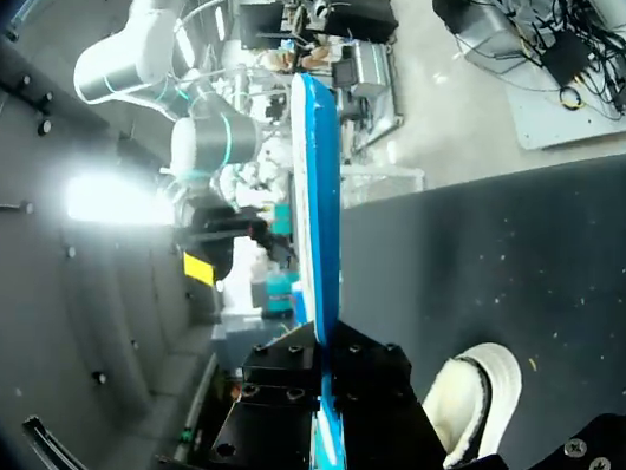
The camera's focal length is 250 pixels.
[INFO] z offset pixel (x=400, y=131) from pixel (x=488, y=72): 0.86 m.
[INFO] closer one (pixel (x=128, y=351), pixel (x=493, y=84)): Pixel (x=493, y=84).
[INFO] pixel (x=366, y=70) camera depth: 1.46 m.
